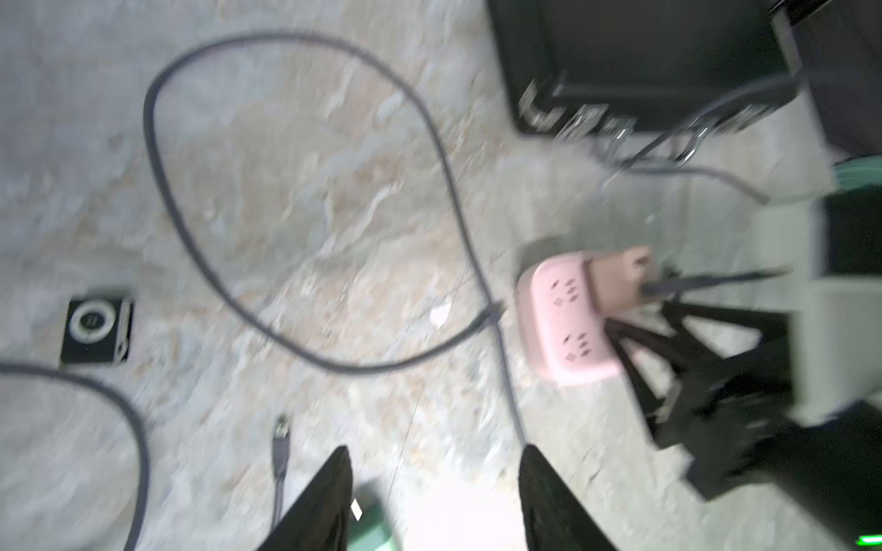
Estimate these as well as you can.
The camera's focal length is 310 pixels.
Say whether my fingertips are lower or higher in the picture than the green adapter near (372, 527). higher
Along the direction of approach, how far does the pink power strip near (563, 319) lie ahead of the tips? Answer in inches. 5.8 in
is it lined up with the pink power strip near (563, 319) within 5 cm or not no
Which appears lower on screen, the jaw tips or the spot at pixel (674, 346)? the jaw tips
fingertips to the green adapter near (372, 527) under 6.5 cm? no
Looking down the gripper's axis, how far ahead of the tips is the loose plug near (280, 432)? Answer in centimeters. 8.7 cm
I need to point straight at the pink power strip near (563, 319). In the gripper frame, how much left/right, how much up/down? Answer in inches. right by 4.1 in, then down by 2.0 in
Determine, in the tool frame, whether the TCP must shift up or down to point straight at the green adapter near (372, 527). down
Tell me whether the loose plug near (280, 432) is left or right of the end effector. left
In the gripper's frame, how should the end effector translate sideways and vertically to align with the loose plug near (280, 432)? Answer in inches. left by 4.3 in, then down by 3.9 in
